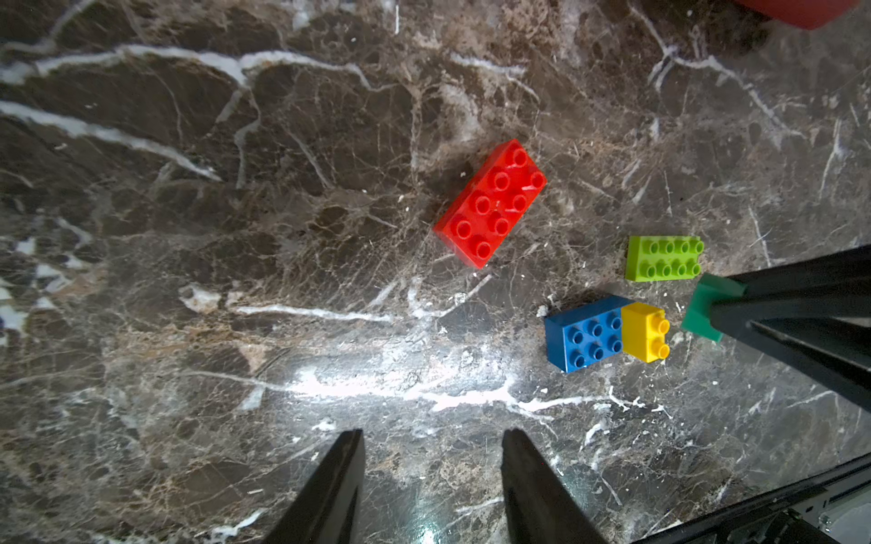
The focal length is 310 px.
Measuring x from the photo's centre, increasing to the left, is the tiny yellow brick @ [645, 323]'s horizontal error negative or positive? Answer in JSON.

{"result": "negative"}

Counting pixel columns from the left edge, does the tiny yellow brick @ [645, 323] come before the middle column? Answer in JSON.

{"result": "no"}

